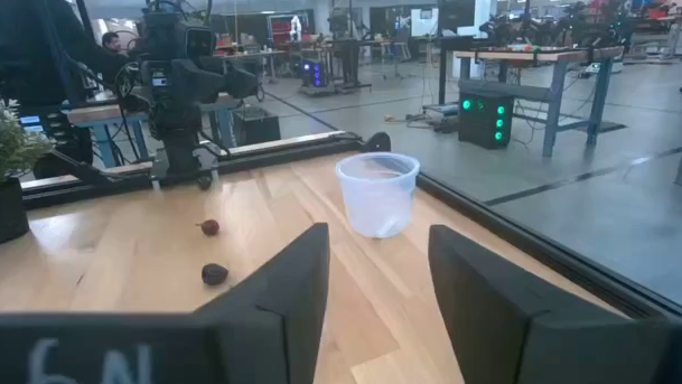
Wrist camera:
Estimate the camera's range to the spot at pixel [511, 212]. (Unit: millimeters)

~2195mm

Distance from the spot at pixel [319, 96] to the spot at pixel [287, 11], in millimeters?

~1158mm

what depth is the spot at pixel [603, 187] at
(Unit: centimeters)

~240.0cm

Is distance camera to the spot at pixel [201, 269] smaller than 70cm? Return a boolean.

True

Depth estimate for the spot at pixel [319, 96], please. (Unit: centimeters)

~509.2cm

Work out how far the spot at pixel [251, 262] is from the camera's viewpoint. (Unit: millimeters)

~428mm

